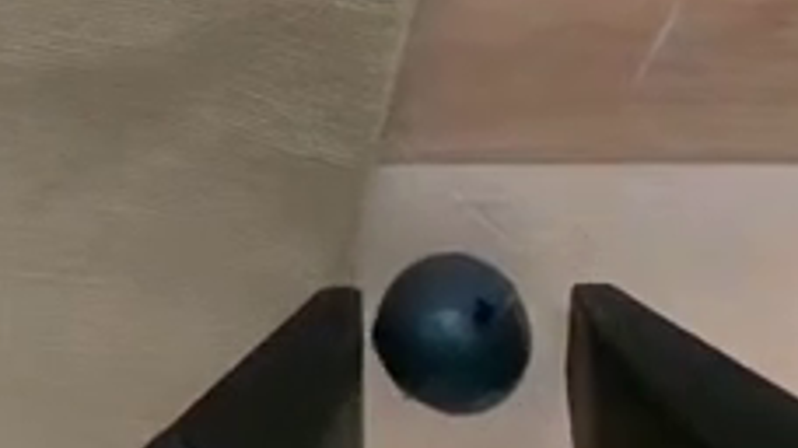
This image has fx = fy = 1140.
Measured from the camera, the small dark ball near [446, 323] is eleven centimetres away.
